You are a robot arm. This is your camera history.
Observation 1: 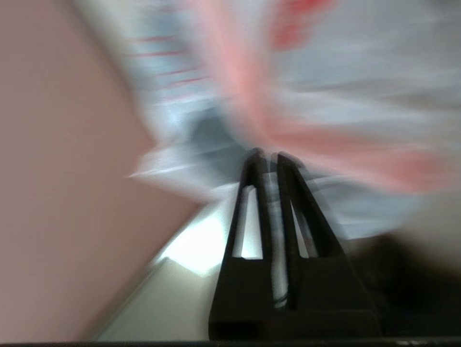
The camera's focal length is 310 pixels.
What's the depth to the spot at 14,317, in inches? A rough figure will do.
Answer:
25
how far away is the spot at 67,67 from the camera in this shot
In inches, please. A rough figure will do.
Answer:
28
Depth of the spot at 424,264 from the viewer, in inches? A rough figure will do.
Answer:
23
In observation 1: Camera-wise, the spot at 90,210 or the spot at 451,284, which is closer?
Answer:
spot at 451,284
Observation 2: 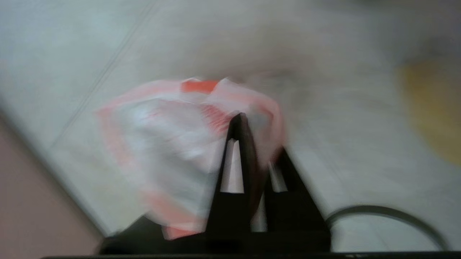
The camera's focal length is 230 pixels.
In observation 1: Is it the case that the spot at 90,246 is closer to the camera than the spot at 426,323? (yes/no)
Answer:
No.
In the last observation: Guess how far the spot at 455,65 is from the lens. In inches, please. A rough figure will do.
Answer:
13
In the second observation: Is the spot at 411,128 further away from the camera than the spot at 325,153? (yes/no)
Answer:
No.
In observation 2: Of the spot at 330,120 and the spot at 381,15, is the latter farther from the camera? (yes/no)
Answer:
No.
